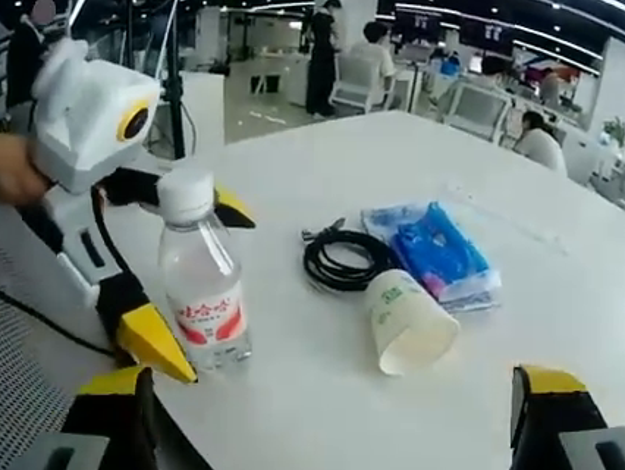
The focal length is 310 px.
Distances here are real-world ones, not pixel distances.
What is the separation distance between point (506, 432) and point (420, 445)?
0.086 meters

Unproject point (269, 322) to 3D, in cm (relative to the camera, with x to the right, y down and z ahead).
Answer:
(-4.4, 8.6, 29.8)

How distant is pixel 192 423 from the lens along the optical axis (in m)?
0.203

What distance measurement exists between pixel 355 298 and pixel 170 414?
8.72 inches

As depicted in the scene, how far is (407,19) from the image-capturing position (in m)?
2.850

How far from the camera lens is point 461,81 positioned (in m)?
1.993

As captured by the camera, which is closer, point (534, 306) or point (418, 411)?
point (418, 411)

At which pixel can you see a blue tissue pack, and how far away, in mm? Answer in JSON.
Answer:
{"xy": [433, 251], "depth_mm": 357}

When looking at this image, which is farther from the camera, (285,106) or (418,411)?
(285,106)

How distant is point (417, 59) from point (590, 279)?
136.35 inches

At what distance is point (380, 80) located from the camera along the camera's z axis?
9.181ft

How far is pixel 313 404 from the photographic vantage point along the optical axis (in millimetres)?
228

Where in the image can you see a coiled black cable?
[345, 257]

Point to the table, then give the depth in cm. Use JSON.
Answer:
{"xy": [474, 450], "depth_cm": 18.5}

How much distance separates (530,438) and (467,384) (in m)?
0.219

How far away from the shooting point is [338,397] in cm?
23.5

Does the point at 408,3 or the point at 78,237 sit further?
the point at 408,3

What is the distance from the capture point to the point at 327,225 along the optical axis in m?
0.444

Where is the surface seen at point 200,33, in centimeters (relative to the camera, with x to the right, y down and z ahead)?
(-214.3, -373.4, 461.2)

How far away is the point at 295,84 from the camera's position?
166.71 inches

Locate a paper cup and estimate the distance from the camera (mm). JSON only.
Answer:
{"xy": [405, 320], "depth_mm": 230}
